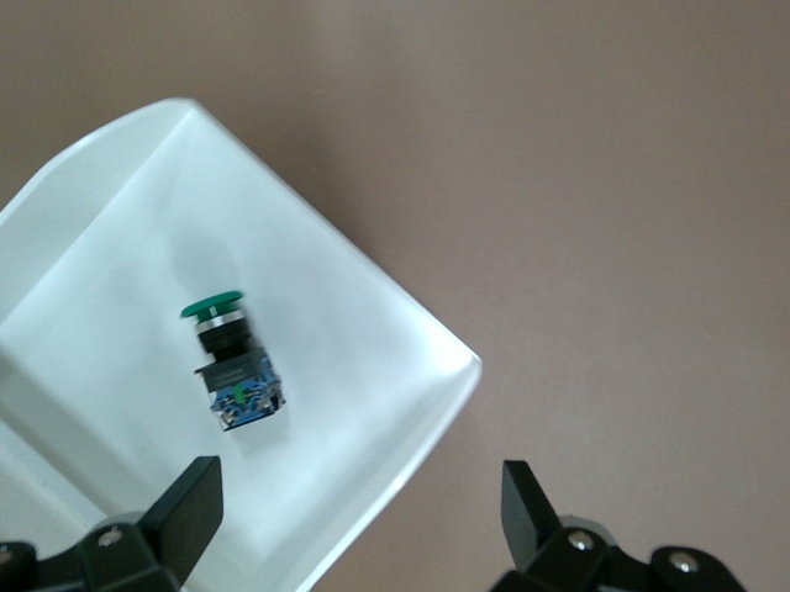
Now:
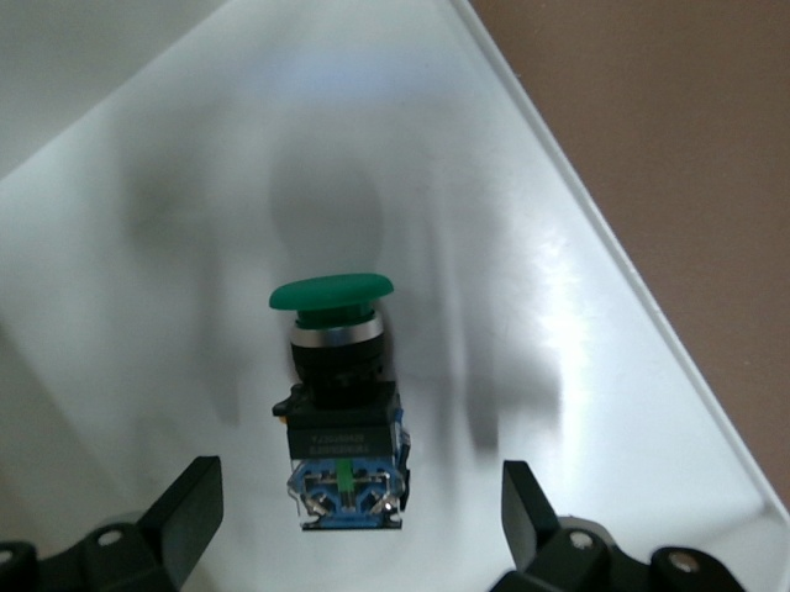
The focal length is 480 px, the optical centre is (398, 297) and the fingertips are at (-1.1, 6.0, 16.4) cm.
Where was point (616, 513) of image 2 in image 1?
[390, 391]
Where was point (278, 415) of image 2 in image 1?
[197, 372]
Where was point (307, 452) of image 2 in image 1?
[216, 386]
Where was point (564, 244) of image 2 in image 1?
[331, 257]
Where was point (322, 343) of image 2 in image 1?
[211, 327]
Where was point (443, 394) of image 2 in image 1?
[290, 347]
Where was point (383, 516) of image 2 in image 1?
[264, 411]
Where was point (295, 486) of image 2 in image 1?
[214, 408]
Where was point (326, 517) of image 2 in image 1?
[235, 420]
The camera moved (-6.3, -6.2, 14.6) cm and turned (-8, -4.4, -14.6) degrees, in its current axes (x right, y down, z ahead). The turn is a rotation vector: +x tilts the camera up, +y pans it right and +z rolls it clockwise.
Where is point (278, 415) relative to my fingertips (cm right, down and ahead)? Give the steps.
In image 1: (197, 372)
Lens distortion: small
Corrected for the turn = (197, 372) rotated by (8, 4.4, 14.6) degrees = (236, 257)
Shift in y = 257 - 415 = -158 px
Pixels from centre = 257 - 297 = -40 px
Depth = (focal length · move down - pixels from centre · move ahead) / shift = (480 · (-6.2) - (-40) · 14.6) / (-158) = (-2976 - (-584)) / (-158) = -2392 / (-158) = 15.1 cm
Right of the camera = (x - centre x) · depth / focal length = (278 - 398) · 15.1 / 480 = -3.8 cm
Down from the camera = (y - centre y) · depth / focal length = (415 - 297) · 15.1 / 480 = 3.7 cm
Offset = (right, down, depth) - fingertips = (-3.8, 3.7, 15.1) - (-1.1, 6.0, 16.4) = (-2.7, -2.3, -1.3) cm
Between the fingers? no
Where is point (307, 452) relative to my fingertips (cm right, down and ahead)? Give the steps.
In image 1: (216, 386)
Lens distortion: small
Corrected for the turn = (216, 386) rotated by (8, 4.4, 14.6) degrees = (251, 275)
Shift in y = 275 - 452 = -177 px
Pixels from centre = 275 - 297 = -22 px
Depth = (focal length · move down - pixels from centre · move ahead) / shift = (480 · (-6.2) - (-22) · 14.6) / (-177) = (-2976 - (-321.2)) / (-177) = -2654.8 / (-177) = 15.0 cm
Right of the camera = (x - centre x) · depth / focal length = (307 - 398) · 15.0 / 480 = -2.8 cm
Down from the camera = (y - centre y) · depth / focal length = (452 - 297) · 15.0 / 480 = 4.8 cm
Offset = (right, down, depth) - fingertips = (-2.8, 4.8, 15.0) - (-1.1, 6.0, 16.4) = (-1.7, -1.2, -1.4) cm
Between the fingers? maybe
